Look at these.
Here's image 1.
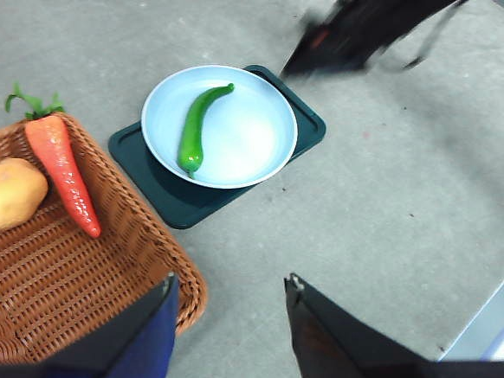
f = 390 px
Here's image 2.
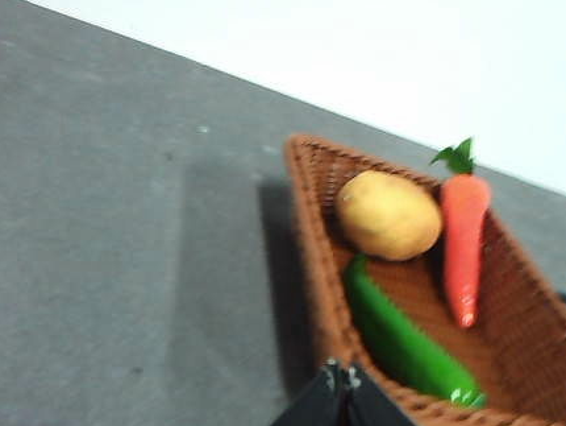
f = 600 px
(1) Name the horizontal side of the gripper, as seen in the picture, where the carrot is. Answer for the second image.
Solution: right
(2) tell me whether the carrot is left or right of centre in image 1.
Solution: left
